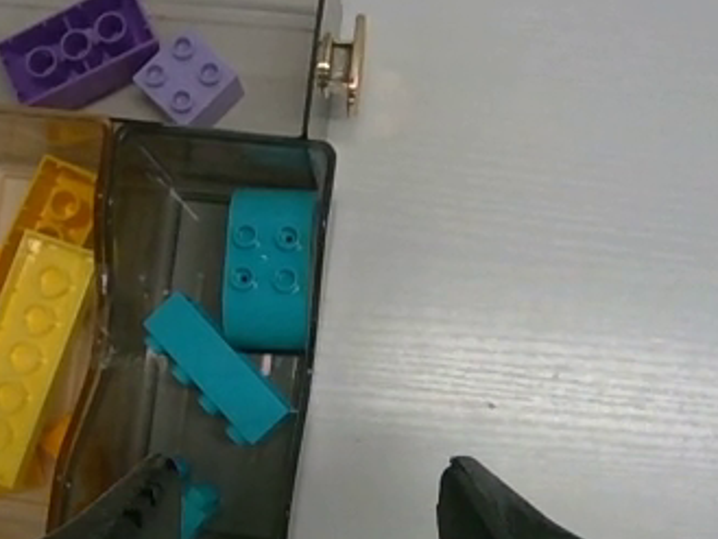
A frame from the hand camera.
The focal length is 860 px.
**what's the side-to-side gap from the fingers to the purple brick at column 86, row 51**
9.5 cm to the left.

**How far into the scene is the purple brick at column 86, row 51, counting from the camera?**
36.6 cm.

